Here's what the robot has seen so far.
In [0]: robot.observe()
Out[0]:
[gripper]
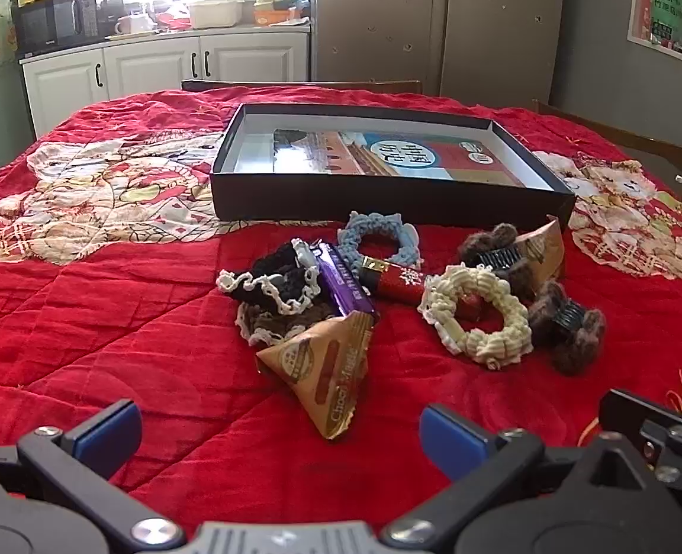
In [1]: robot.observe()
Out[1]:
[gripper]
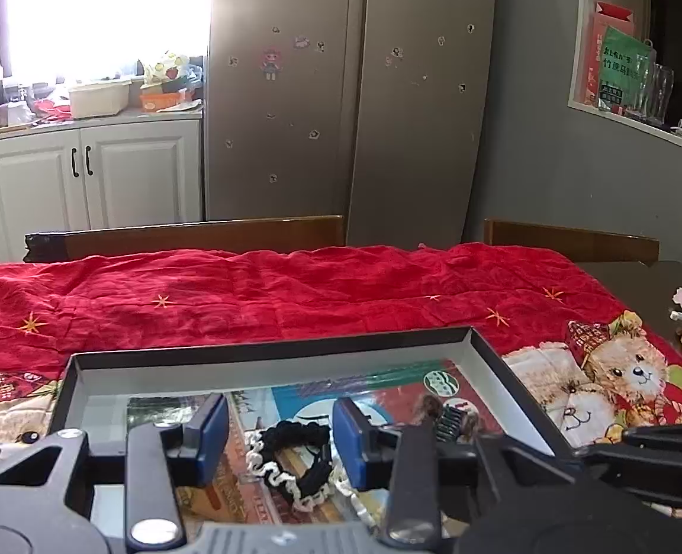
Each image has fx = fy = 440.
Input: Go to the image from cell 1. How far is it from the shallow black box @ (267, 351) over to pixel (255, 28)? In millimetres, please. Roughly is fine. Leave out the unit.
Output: 1077
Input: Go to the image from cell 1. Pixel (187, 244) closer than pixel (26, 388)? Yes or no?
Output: no
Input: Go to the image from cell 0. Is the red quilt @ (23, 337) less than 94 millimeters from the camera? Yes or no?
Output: no
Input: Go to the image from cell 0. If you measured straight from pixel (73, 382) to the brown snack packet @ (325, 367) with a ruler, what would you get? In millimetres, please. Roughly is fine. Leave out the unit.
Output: 138
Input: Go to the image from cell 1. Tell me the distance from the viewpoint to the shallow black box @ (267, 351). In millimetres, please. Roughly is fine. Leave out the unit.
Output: 312
